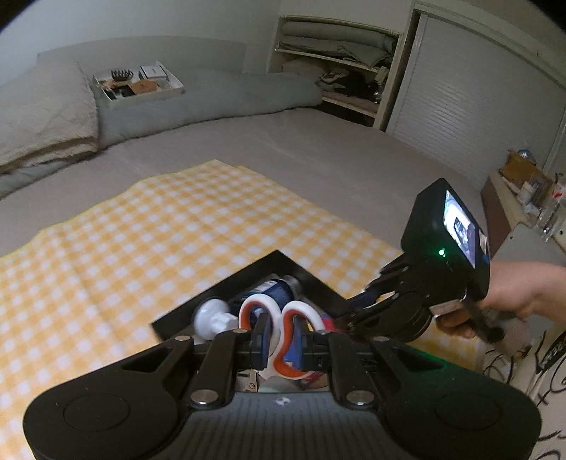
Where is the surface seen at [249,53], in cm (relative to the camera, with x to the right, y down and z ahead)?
(-20.2, -126.5, 126.6)

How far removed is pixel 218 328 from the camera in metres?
0.283

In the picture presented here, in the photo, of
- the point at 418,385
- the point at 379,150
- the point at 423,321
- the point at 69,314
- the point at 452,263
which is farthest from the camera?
the point at 379,150

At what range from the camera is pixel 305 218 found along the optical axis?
56.9 centimetres

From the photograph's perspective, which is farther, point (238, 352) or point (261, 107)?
point (261, 107)

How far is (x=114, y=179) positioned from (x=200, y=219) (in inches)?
12.32

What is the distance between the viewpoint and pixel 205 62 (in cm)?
108.7

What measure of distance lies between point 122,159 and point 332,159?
2.287 feet

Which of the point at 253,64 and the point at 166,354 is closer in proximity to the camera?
the point at 166,354

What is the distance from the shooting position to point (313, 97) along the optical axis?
1351 mm

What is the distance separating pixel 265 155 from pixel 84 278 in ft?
2.125

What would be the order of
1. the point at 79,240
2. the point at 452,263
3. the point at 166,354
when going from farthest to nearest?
the point at 79,240 → the point at 452,263 → the point at 166,354

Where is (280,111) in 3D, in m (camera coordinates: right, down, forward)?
(-0.010, -0.780, 1.256)

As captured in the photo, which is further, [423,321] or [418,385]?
[423,321]

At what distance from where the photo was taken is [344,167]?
32.75 inches

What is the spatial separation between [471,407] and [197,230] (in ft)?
1.572

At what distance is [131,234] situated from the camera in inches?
16.99

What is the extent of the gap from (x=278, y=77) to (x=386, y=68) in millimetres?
605

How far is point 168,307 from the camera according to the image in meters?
0.343

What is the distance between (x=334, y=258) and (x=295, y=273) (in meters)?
0.148

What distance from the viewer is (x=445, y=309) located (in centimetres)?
17.0

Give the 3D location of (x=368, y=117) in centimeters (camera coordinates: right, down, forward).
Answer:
(50.0, -81.3, 131.8)

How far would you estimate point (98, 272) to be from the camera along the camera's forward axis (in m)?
0.355
